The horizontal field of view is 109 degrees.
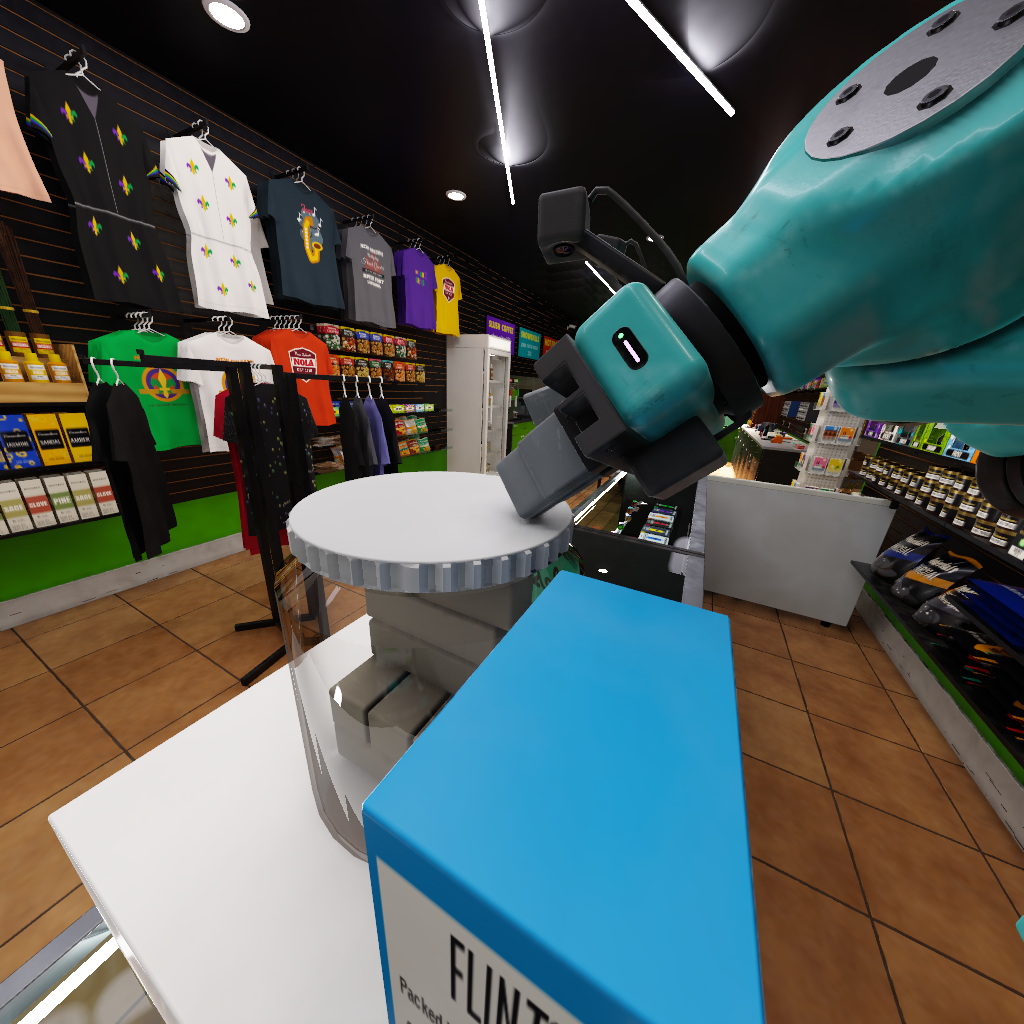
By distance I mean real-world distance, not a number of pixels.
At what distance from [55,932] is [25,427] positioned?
2.016m

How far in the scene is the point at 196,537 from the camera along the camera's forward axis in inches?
105.23

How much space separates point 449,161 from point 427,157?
0.527 ft

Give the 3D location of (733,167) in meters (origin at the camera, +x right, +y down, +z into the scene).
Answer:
(1.581, -2.459, 2.592)

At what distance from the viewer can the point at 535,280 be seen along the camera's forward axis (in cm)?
567.9

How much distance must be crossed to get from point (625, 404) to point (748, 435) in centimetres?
696.4

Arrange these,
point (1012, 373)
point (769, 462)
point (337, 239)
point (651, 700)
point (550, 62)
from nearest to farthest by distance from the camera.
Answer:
point (651, 700) < point (1012, 373) < point (550, 62) < point (337, 239) < point (769, 462)

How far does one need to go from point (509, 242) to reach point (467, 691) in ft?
17.066

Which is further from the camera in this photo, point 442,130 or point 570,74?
point 442,130

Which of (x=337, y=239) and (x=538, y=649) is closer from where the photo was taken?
(x=538, y=649)

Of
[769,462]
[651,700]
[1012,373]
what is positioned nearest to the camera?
[651,700]

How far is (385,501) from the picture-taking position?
9.38 inches

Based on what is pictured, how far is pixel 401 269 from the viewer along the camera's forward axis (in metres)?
3.459

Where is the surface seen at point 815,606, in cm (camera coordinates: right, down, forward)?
(198.2, 61.7, 237.2)

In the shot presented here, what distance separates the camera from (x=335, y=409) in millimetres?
3165

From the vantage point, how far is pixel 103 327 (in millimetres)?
2057

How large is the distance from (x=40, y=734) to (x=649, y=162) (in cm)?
456.2

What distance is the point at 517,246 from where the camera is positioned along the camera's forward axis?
4.320m

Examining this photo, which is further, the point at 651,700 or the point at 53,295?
the point at 53,295

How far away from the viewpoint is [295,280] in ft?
8.591

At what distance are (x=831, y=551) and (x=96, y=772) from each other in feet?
12.065

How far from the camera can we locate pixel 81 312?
6.485 ft

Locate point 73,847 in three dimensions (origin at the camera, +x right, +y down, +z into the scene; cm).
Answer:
(-27.6, 21.1, 22.9)
